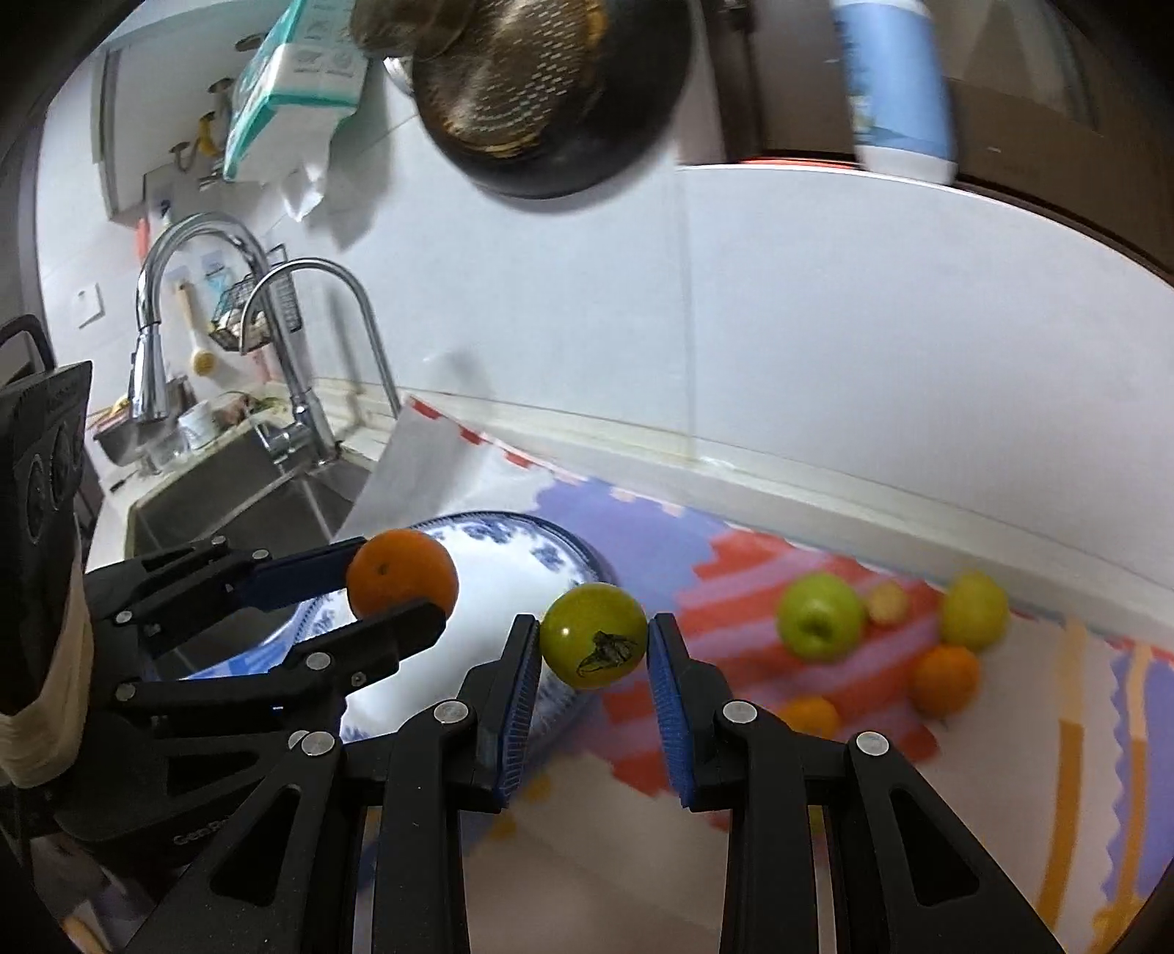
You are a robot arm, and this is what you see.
Relative to the green apple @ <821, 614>, does the yellow-green fruit @ <593, 634> belong to the foreground or the background of the shot?
the foreground
If the wrist camera were rolled a full turn about its viewing axis before the shot, which side of the green apple would the orange @ <393, 568> appear on, left or right?
left
Starting at the camera, which would the arm touch after the longer straight move, the green apple or the yellow-green fruit @ <593, 634>?
the green apple
In photo terms, if a rope tied to the orange @ <393, 568> is pulled rightwards, does the orange @ <393, 568> move toward the centre or away from the centre?
toward the centre
A crop window starts centred on the image; to move it farther from the green apple, should it slide right or left?
left
